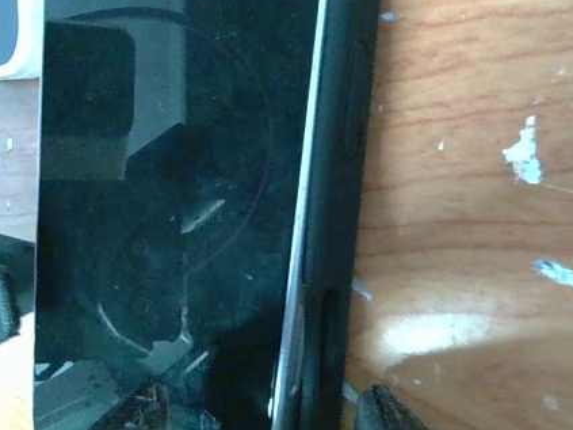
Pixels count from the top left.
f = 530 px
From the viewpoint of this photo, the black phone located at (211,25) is 0.09 m away.
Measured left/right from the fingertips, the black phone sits 0.01 m to the left.
